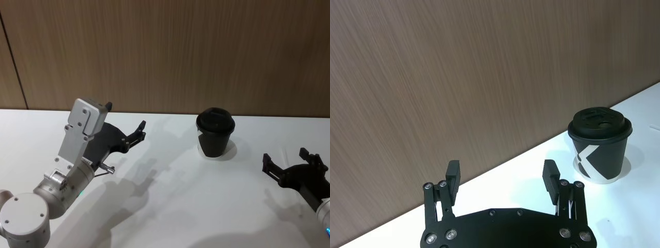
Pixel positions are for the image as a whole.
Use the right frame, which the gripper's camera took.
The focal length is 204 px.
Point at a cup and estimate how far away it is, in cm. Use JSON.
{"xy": [601, 157], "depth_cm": 30.1}
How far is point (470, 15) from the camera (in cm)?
34.0
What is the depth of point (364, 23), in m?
0.28
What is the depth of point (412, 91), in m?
0.34
